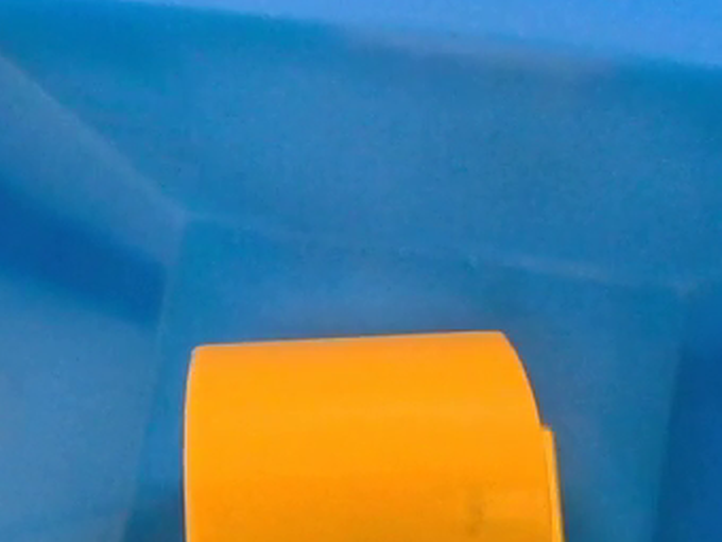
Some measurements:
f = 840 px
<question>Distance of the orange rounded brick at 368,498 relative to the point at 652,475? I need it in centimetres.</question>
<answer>It comes to 13.7 cm.</answer>
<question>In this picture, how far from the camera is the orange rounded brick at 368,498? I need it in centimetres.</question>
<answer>The depth is 6.9 cm.</answer>
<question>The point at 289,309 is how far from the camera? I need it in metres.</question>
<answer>Depth: 0.201 m.</answer>
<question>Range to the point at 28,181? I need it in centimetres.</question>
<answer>Estimated at 14.4 cm.</answer>
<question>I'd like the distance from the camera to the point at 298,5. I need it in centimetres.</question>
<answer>It's about 10.6 cm away.</answer>
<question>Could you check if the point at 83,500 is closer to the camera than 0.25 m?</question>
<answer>yes</answer>
